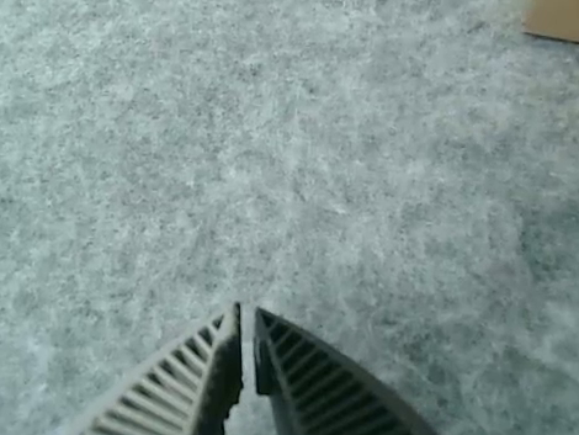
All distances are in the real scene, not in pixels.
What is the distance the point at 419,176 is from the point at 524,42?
6.3 centimetres

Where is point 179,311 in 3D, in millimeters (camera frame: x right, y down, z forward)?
(-33, 28, 165)

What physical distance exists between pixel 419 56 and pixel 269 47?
5.1 cm

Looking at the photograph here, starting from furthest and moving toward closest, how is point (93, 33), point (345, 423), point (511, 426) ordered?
point (93, 33) > point (511, 426) > point (345, 423)

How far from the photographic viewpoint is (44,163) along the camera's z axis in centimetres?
19.1

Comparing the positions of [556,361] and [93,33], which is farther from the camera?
[93,33]

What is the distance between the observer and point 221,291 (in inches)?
6.48

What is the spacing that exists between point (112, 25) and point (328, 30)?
79mm

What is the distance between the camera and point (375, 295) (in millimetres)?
156

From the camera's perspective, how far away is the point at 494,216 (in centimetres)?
16.0

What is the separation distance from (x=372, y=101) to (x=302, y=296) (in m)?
0.07

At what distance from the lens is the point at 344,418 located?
9.1 centimetres

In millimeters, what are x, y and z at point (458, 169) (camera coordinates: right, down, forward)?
(51, -14, 167)

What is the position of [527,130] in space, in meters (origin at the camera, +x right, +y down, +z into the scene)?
(0.074, -0.027, 0.171)

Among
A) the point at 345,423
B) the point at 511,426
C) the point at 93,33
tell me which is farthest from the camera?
the point at 93,33

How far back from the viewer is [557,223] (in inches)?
6.25

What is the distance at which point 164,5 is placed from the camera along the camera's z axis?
20.5 cm

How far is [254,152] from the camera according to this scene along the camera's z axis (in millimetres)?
178

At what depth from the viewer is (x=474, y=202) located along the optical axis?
16.2 centimetres

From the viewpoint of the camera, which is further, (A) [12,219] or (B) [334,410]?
(A) [12,219]

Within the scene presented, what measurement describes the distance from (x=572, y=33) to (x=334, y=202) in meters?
0.10

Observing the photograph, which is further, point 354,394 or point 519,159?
point 519,159

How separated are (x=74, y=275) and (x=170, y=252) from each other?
0.104 feet
